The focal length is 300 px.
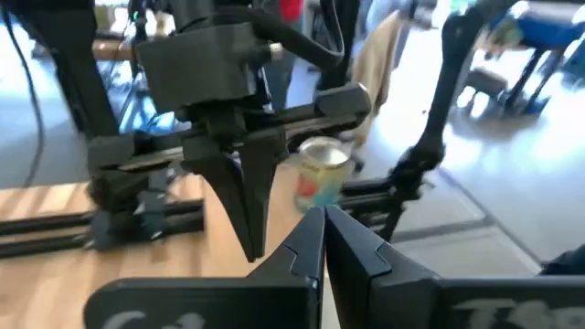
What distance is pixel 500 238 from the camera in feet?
5.899

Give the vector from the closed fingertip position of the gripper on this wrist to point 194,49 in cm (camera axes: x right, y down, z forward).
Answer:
(-5.6, -7.3, 2.5)

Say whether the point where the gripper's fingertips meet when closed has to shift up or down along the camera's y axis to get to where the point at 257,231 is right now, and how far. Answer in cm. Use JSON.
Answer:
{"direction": "down", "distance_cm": 2.3}

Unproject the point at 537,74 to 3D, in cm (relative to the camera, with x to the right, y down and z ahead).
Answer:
(257.9, -99.3, 311.9)

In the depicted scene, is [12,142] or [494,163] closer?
[12,142]

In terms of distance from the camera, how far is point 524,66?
3.050m

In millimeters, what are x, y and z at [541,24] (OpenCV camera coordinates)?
(2251, -1314, 2686)

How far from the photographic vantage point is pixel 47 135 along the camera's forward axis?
219.2 cm

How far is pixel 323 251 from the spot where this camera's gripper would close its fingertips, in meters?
0.036

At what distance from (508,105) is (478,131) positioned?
2.359 ft

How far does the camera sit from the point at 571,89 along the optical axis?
371.9 cm

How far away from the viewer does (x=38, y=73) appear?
117.28 inches

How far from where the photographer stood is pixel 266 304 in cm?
3.6

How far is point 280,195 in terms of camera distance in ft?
1.532

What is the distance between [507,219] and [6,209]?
2406mm

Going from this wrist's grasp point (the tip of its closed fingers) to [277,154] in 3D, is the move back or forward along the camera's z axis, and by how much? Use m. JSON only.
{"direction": "forward", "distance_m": 0.080}

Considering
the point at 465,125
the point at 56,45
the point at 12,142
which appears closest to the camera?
the point at 56,45

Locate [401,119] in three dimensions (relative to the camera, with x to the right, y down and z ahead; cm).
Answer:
(103.8, -47.4, 289.0)

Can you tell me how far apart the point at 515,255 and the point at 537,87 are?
2.416 m

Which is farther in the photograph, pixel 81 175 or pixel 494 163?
pixel 494 163

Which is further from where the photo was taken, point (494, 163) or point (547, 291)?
point (494, 163)

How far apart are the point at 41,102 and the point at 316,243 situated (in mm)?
3392

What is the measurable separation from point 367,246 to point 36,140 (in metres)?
2.862

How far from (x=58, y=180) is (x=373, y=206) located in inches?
79.24

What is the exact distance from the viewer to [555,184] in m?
2.317

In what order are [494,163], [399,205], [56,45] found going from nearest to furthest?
[56,45], [399,205], [494,163]

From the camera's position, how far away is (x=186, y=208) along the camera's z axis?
0.600 meters
